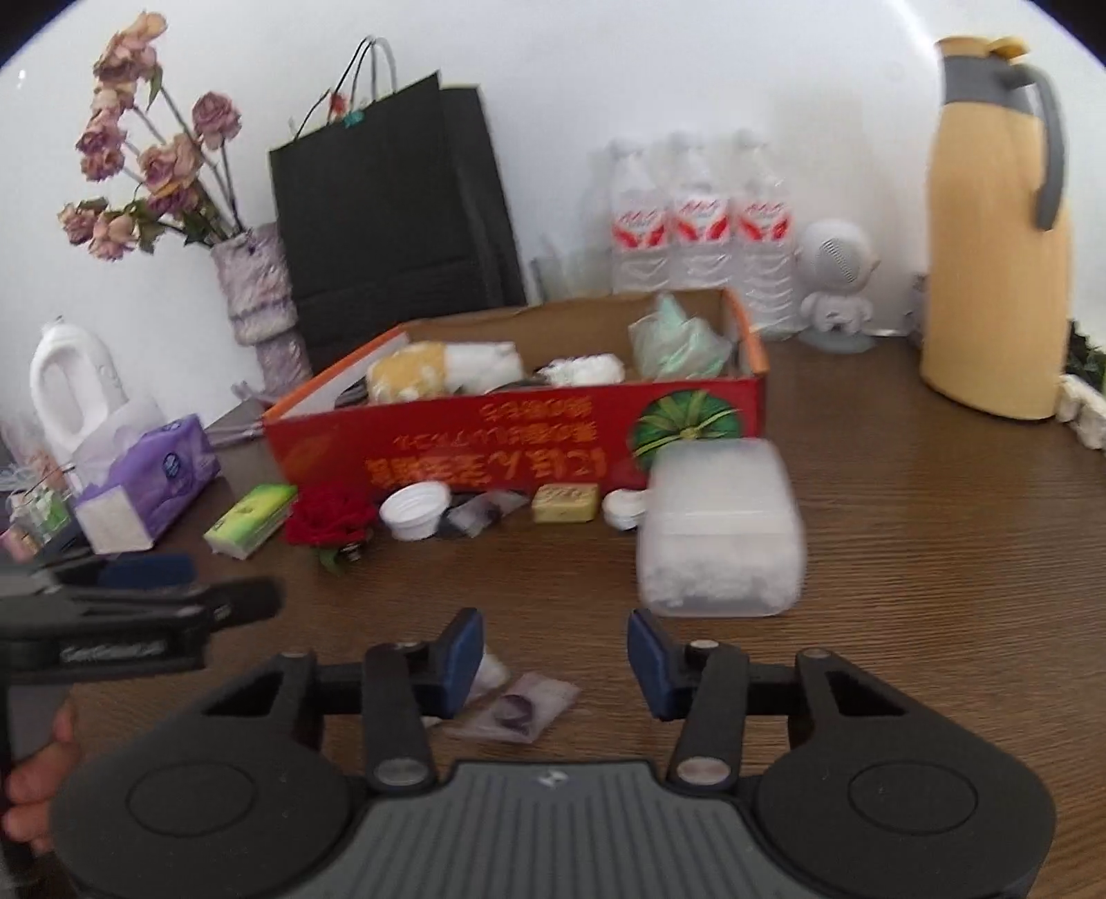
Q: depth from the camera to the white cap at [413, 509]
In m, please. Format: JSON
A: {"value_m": 0.287}
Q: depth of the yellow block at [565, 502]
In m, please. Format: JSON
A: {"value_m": 0.276}
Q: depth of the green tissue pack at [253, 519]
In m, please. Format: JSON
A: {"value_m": 0.308}
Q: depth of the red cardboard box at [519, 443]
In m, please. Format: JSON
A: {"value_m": 0.279}
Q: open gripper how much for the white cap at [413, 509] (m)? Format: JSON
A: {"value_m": 0.040}
